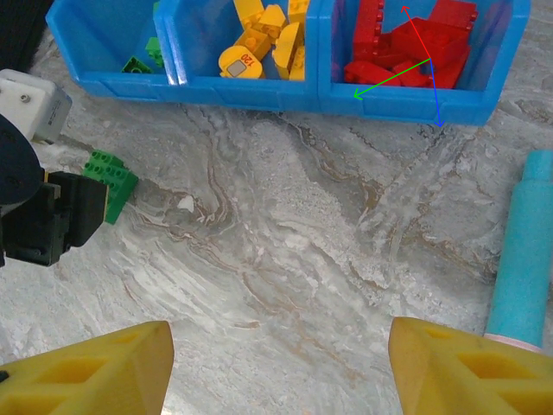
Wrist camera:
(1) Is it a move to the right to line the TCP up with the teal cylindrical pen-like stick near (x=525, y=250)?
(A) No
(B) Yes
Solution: (B) Yes
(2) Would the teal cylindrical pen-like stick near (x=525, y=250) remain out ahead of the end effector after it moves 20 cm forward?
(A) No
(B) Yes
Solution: (A) No
